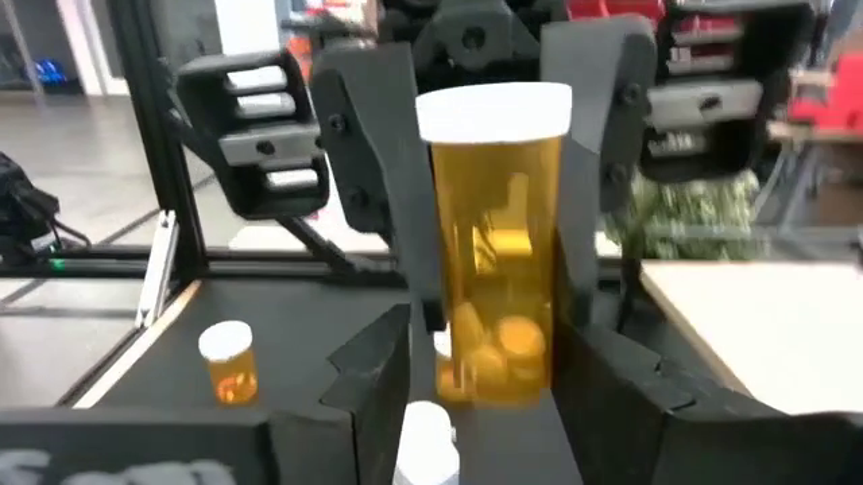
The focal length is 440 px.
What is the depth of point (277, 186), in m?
0.161
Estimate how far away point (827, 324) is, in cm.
30.0
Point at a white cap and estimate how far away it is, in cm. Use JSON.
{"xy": [504, 112], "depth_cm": 7.3}
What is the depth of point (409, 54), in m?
0.113
